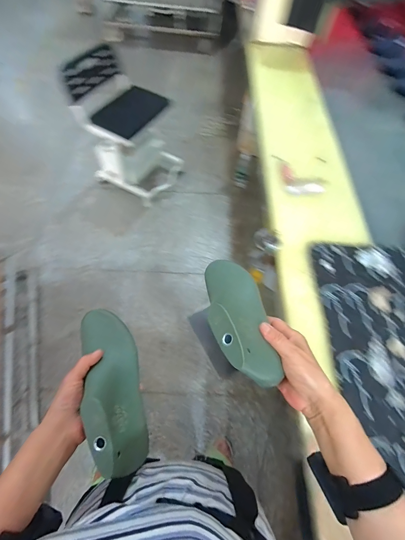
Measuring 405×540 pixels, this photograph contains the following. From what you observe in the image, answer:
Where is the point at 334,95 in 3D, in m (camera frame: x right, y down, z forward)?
(0.627, -0.834, 1.312)

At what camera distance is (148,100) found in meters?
1.600

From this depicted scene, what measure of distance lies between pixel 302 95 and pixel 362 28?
828 mm

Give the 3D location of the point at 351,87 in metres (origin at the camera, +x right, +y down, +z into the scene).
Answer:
(0.701, -0.862, 1.298)

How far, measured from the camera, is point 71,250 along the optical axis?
5.345 ft

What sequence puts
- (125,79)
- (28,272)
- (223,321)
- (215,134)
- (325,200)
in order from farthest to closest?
(215,134), (125,79), (28,272), (325,200), (223,321)

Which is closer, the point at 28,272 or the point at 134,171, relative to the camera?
the point at 28,272

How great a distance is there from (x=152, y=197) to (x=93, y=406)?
1.623 m

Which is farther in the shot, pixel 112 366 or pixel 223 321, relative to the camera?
pixel 112 366

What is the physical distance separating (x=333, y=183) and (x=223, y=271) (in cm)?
60.8

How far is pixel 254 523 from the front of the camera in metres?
0.362

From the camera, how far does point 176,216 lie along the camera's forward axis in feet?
5.993

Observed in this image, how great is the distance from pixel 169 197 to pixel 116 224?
0.393 metres

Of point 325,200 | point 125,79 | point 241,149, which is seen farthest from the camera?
point 241,149

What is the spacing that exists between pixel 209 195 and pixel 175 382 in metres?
1.161

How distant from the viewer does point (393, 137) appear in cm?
116.0

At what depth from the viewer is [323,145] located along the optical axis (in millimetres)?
943

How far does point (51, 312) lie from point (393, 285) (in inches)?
58.86

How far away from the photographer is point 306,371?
0.326 metres

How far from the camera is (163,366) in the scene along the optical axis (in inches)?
52.25

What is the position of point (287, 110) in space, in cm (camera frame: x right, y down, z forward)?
(30.8, -58.2, 100.3)

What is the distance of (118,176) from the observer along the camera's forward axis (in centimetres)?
170.6

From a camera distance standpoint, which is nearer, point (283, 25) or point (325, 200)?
point (325, 200)
